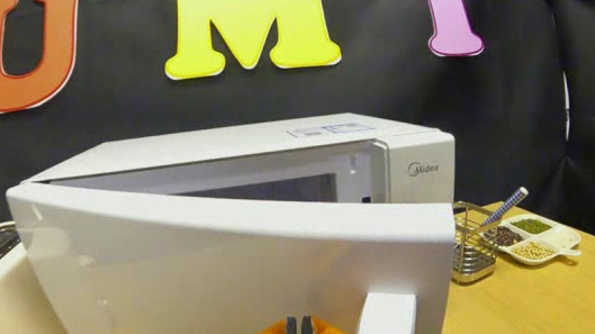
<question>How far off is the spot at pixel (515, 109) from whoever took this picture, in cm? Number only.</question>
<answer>78.1</answer>
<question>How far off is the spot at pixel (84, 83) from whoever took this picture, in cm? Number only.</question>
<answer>55.5</answer>
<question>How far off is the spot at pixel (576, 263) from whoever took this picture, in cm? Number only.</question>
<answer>41.6</answer>
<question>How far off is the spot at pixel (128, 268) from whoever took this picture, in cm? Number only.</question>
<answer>17.5</answer>
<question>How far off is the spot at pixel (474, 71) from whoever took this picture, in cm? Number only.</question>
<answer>74.3</answer>
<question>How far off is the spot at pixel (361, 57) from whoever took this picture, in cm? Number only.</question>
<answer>69.8</answer>
